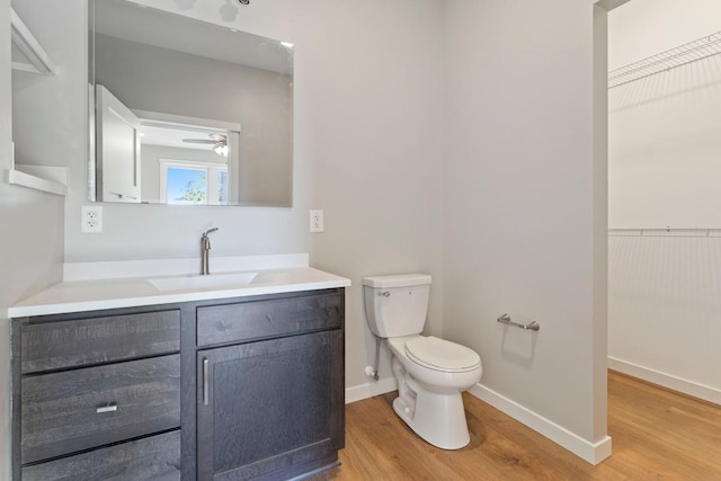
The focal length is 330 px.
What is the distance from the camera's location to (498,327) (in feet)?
6.54

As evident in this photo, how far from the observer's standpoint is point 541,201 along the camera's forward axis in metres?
1.73

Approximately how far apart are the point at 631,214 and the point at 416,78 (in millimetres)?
1830

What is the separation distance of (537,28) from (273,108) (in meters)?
1.45

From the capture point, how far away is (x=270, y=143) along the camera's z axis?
181cm

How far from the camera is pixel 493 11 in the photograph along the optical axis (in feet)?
6.53

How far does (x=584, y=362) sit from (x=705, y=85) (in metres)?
1.91

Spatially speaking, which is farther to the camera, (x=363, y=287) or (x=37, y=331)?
(x=363, y=287)

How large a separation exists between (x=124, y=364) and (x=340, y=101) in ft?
5.39

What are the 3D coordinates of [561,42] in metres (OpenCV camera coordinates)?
(0.98, -0.96, 1.63)

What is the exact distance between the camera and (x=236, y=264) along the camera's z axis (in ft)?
5.56

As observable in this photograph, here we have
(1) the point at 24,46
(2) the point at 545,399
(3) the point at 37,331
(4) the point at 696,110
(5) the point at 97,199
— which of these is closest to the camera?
(3) the point at 37,331

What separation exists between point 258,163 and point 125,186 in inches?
23.9

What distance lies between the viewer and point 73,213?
1409mm

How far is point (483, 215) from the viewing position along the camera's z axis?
2.07 metres

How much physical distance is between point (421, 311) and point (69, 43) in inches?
84.0

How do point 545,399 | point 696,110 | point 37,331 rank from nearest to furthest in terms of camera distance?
point 37,331 → point 545,399 → point 696,110

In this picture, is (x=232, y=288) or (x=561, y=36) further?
(x=561, y=36)

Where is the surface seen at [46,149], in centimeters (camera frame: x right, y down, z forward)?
(-128, -37, 137)

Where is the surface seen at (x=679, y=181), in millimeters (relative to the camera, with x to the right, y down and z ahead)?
(2065, -379, 2166)

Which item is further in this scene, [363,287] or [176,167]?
[363,287]

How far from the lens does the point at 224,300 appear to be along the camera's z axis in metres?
1.19

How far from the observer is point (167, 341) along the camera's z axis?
1.11 meters
